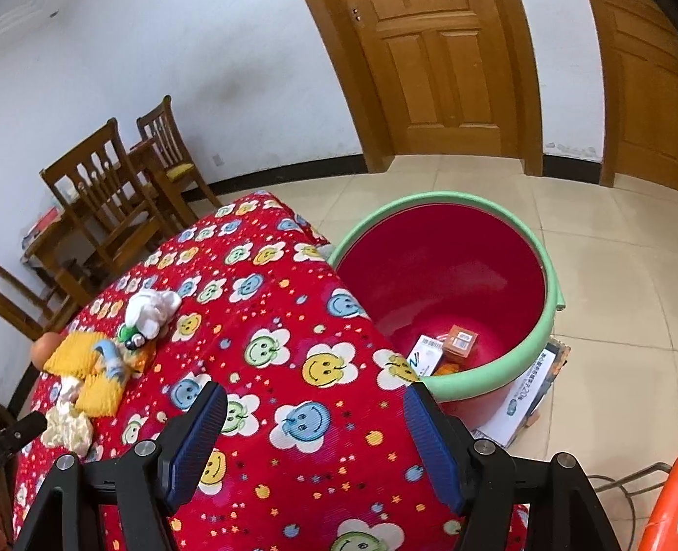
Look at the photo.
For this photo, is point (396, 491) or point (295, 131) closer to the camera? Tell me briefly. point (396, 491)
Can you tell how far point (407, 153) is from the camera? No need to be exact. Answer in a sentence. That's 69 inches.
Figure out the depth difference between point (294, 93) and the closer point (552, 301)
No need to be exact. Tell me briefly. Estimated 50 inches.
